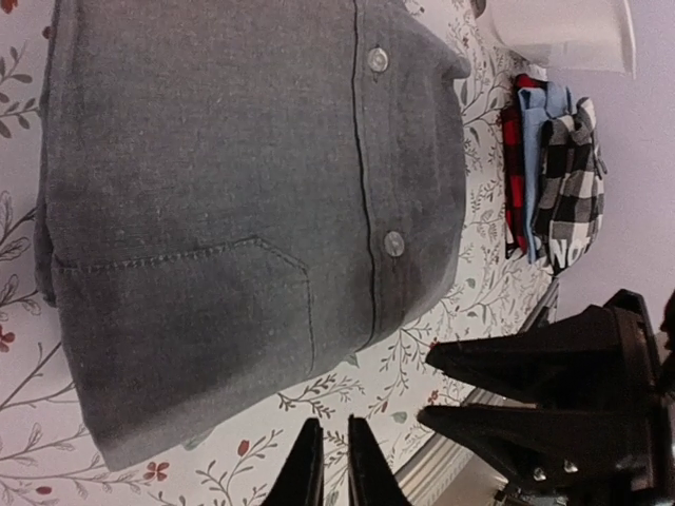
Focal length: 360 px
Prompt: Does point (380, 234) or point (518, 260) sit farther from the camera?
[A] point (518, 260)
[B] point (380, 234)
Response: A

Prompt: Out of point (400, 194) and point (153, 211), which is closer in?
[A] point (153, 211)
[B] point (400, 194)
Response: A

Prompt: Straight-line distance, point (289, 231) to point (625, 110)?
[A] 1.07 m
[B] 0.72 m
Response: B

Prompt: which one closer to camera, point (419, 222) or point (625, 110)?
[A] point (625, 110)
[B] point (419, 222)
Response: B

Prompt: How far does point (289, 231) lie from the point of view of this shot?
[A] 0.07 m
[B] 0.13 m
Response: B

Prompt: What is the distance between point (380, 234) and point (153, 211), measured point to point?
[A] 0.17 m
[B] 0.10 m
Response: B

